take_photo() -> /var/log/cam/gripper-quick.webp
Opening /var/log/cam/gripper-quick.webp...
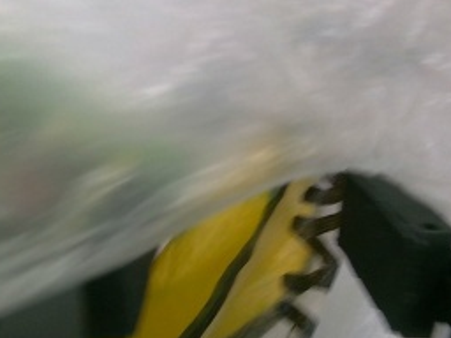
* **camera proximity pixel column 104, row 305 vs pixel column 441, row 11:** pixel column 104, row 305
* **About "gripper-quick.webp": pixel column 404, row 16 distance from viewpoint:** 23.8 centimeters
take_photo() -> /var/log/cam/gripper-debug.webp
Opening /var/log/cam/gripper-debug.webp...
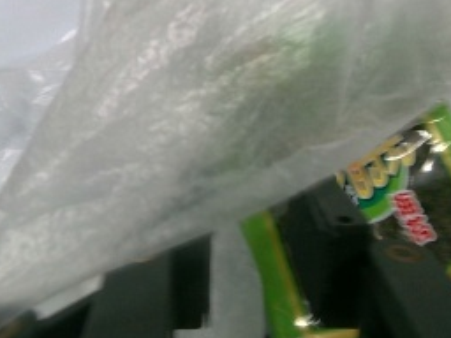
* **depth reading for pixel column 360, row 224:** 7.4 centimeters
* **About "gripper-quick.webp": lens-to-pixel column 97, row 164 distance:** 12.1 centimeters
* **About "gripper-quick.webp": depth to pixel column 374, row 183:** 9.0 centimeters
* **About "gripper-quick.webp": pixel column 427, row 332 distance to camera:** 7.3 centimeters
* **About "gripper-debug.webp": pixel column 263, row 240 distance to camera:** 13.5 centimeters
